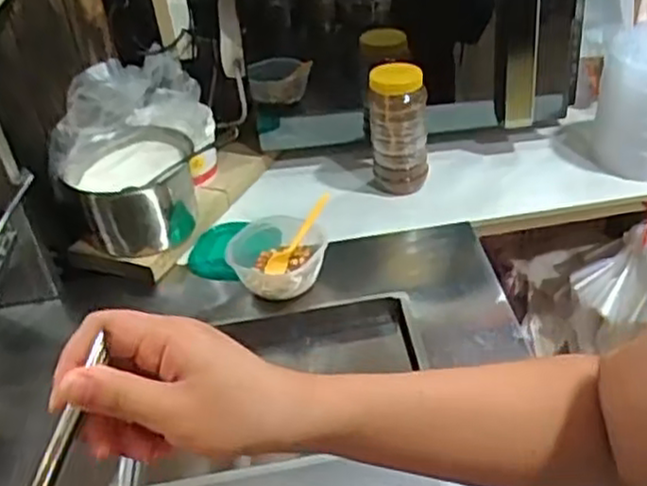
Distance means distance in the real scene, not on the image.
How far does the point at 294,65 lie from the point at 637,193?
0.674m

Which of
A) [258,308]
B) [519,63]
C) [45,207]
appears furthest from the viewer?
[519,63]

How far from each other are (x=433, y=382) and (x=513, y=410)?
0.046 metres

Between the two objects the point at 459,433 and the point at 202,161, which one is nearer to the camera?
the point at 459,433

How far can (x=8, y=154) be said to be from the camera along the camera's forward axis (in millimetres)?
844

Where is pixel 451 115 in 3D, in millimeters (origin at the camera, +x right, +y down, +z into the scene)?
(208, -207, 1171)

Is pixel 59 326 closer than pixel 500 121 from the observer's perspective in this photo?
Yes

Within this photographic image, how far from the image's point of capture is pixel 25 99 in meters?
0.900

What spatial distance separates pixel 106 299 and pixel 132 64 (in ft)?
1.030

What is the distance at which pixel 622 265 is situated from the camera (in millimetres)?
1047

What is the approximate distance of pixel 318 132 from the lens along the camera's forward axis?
46.50 inches

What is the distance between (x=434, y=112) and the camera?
117.7 cm

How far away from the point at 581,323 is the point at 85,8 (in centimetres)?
82.5

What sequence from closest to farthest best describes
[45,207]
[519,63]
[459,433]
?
[459,433] → [45,207] → [519,63]

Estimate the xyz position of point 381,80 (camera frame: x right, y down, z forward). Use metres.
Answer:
(0.077, -0.213, 0.952)

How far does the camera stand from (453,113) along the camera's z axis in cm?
118.2

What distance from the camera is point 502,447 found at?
383 mm

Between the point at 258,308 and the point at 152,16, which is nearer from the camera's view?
the point at 258,308

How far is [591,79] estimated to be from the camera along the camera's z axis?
1.234m

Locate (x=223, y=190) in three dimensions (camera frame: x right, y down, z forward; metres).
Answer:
(-0.139, -0.074, 1.047)

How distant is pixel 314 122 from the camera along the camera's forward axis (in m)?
1.235

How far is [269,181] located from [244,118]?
0.100m

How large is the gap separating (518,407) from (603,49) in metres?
0.946
